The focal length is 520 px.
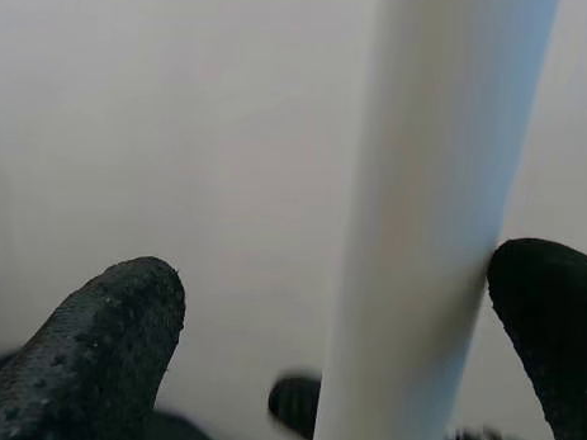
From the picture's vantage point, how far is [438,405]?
0.101m

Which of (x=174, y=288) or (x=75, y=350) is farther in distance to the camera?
(x=174, y=288)

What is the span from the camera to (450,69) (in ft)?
0.267

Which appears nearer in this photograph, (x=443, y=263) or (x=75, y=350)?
(x=75, y=350)

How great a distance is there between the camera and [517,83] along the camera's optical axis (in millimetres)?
84

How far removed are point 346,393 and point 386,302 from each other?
2.1 cm

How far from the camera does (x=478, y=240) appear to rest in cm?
9.2

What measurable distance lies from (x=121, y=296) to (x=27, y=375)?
0.059ft

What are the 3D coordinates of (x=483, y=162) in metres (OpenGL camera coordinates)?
(0.032, 0.010, -0.086)

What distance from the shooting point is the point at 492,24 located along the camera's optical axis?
0.079m

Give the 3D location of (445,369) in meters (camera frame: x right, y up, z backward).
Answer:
(0.029, -0.029, -0.098)

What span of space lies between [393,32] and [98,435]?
0.241ft

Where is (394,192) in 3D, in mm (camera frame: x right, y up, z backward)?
(17, 5, -89)

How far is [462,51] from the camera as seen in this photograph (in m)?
0.080

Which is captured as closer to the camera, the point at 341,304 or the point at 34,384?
the point at 34,384

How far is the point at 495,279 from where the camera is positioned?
98 millimetres

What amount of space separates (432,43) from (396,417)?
0.225 feet

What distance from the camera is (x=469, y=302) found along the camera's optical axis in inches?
3.78

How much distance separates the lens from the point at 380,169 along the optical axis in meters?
0.090

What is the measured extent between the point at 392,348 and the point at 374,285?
0.012 meters
